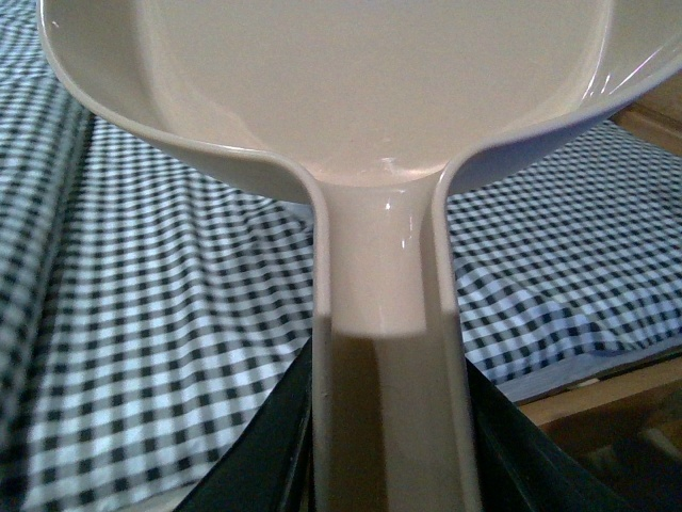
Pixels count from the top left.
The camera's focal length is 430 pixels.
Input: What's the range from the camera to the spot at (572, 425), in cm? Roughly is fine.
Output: 44 centimetres.
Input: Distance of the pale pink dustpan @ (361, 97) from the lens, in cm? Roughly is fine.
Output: The camera is 17 centimetres from the pale pink dustpan @ (361, 97).
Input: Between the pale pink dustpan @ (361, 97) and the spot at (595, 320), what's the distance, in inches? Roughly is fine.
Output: It's about 15 inches.
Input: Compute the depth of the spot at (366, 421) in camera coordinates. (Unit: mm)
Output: It's about 83 millimetres away.
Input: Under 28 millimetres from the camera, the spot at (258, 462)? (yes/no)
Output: no
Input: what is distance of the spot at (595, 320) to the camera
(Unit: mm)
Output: It's about 438 millimetres away.
